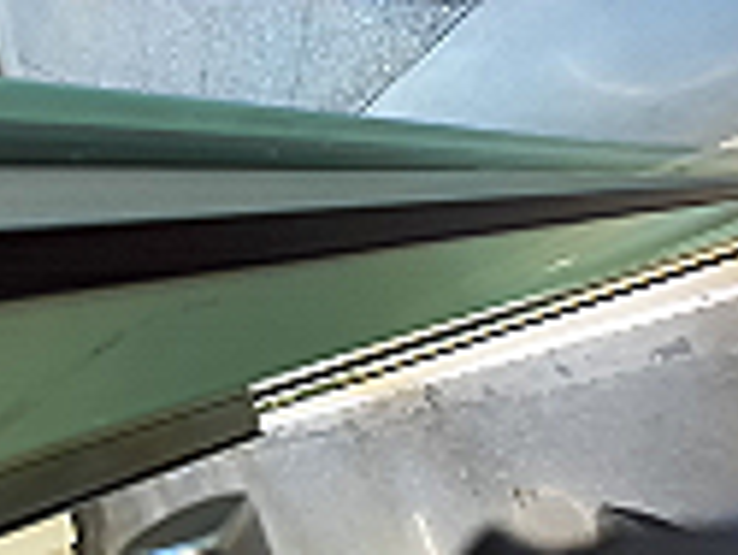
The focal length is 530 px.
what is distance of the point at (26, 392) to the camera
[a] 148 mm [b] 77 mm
a
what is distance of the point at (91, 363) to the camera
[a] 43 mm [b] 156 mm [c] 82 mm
b
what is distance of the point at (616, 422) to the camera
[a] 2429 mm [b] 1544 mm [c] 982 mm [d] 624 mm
c
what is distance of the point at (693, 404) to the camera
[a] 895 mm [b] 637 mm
a
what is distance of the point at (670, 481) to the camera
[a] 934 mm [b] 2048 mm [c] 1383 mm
a
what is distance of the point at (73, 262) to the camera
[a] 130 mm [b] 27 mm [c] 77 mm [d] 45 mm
a
